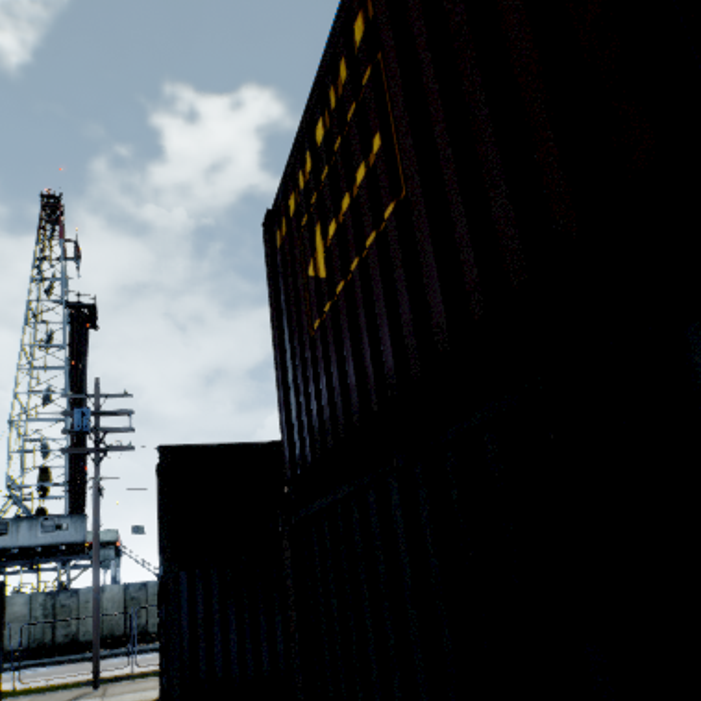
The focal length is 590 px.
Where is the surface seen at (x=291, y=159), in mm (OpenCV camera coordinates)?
(-547, -1678, 5357)

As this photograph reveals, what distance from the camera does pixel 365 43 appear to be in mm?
3742

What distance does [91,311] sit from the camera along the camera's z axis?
47283 mm

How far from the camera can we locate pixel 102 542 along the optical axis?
37006mm

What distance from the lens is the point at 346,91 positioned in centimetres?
405

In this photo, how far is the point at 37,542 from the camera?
114 ft

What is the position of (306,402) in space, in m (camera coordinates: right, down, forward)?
(-0.39, 0.44, 4.92)

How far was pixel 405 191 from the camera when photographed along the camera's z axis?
10.6 ft

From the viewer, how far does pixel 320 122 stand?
4582mm

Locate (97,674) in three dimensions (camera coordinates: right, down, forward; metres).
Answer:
(-7.66, 9.72, 16.69)

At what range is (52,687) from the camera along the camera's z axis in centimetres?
1767

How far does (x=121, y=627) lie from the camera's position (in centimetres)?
3138
